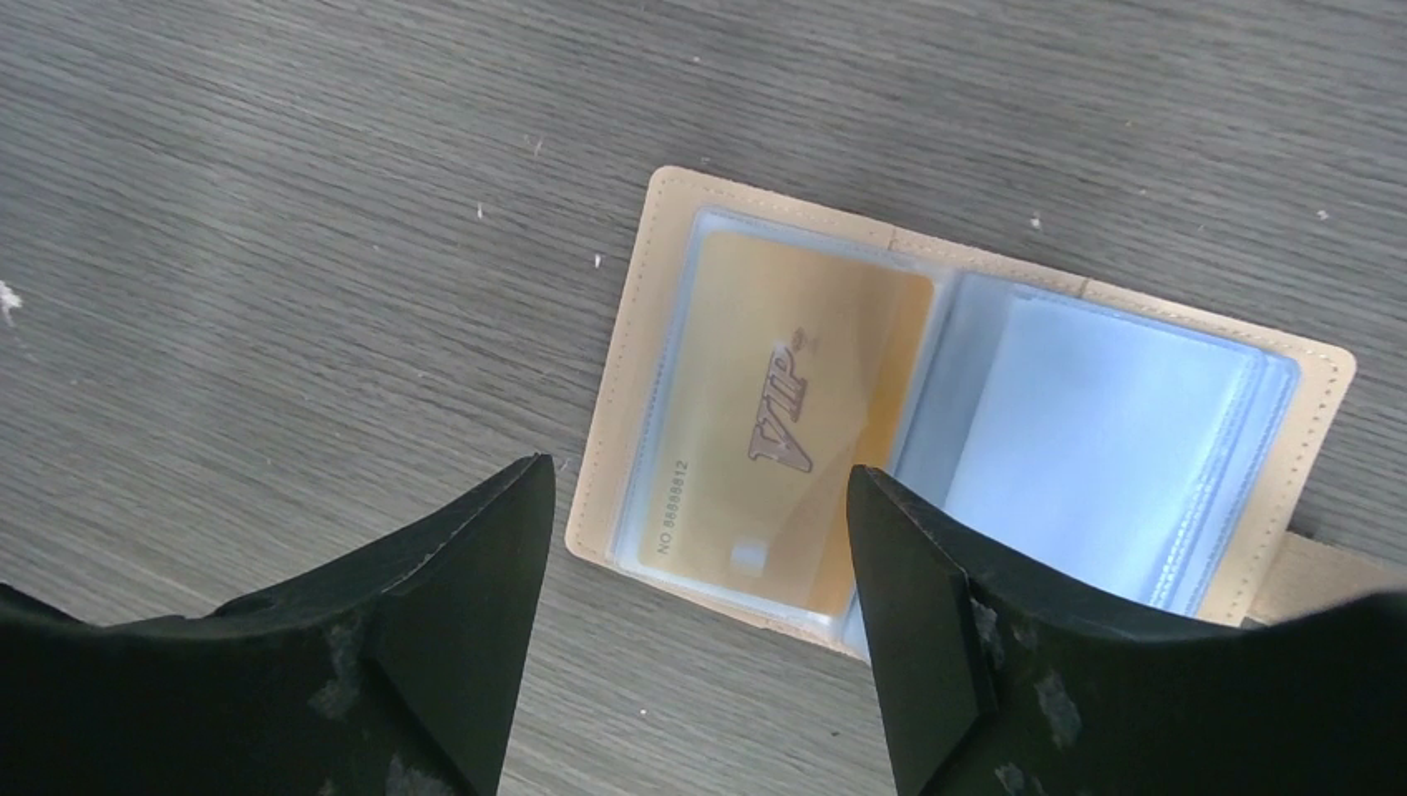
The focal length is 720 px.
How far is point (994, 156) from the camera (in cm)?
16.0
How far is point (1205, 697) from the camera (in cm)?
4.7
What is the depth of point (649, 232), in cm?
17.7
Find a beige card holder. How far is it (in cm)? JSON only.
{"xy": [837, 307], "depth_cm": 17.1}
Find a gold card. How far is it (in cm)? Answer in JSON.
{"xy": [783, 398], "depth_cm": 17.6}
